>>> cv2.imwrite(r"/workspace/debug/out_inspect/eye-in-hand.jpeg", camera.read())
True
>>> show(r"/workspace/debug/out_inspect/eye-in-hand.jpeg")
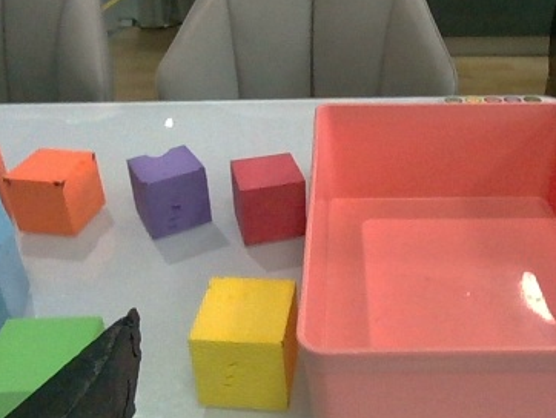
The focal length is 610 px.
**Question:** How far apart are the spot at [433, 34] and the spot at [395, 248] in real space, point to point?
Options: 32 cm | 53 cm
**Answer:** 53 cm

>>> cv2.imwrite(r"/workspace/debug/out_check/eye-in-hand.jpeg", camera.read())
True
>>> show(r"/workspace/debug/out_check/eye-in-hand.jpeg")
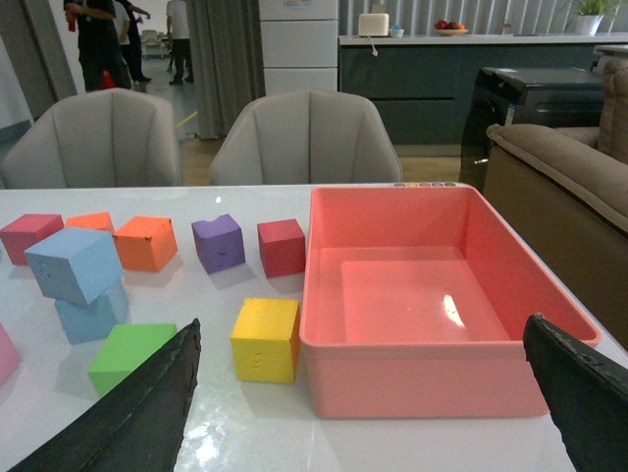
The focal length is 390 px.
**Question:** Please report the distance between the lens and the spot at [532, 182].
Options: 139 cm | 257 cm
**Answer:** 139 cm

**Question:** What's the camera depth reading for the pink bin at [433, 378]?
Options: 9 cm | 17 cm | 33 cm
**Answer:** 33 cm

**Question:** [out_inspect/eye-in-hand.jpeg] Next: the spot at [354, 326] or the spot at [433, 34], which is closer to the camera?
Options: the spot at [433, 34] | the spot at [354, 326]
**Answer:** the spot at [354, 326]

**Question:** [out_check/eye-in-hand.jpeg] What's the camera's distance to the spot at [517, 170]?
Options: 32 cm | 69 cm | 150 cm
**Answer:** 150 cm

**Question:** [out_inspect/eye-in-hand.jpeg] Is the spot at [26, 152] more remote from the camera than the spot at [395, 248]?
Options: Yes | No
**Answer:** Yes

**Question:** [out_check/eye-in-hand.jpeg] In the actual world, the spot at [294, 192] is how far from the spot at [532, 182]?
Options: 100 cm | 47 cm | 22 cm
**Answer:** 100 cm

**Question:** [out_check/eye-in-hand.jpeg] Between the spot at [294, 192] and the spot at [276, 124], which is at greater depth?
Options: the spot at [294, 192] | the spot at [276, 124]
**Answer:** the spot at [276, 124]

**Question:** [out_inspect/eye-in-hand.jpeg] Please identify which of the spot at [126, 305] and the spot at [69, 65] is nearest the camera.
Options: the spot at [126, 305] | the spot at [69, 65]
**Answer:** the spot at [126, 305]

